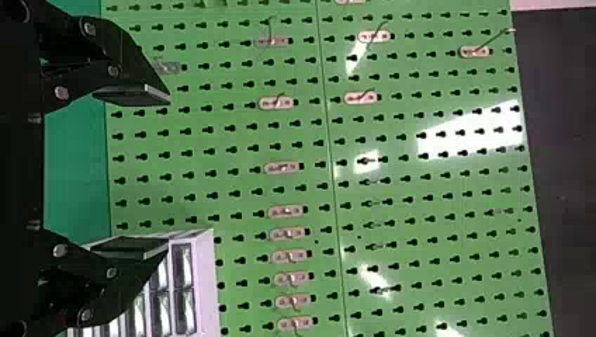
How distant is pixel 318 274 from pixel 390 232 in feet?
0.625

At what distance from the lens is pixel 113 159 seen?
2.179 feet

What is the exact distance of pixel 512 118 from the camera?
2.423ft

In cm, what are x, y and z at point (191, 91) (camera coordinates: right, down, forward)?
(-23.9, -17.9, 68.8)

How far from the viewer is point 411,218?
71.0 centimetres

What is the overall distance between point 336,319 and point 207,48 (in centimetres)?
69.6

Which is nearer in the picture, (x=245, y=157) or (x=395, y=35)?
(x=245, y=157)

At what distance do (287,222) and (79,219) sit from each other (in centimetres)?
40.1

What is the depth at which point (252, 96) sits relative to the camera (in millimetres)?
697

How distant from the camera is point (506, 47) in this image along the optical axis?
0.753 metres

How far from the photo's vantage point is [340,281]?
683 mm

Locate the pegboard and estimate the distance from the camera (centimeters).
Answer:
[435, 211], 70.9 centimeters

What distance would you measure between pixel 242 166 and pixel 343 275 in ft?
1.104

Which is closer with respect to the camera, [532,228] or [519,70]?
[532,228]

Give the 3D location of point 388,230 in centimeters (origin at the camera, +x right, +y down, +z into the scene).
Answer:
(21.1, 13.9, 69.8)

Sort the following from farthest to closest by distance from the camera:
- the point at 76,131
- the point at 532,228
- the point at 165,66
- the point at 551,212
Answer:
the point at 551,212, the point at 532,228, the point at 165,66, the point at 76,131

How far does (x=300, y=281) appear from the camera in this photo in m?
0.675

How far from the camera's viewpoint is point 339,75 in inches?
28.15
